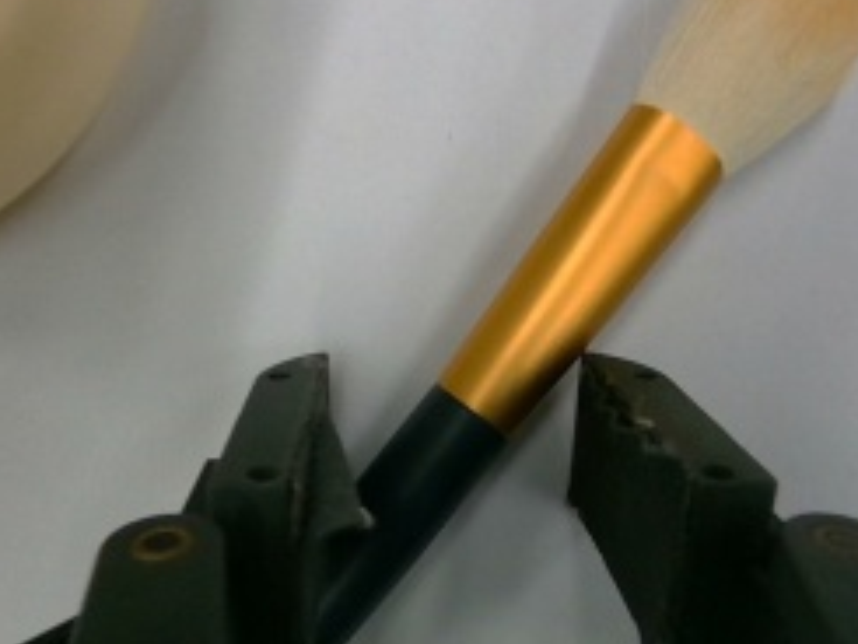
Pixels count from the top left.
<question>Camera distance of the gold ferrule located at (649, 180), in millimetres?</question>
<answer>approx. 98 millimetres</answer>
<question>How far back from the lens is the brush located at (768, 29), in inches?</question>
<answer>approx. 4.0 inches</answer>
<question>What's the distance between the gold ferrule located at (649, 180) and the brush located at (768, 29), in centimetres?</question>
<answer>approx. 2.8 centimetres</answer>
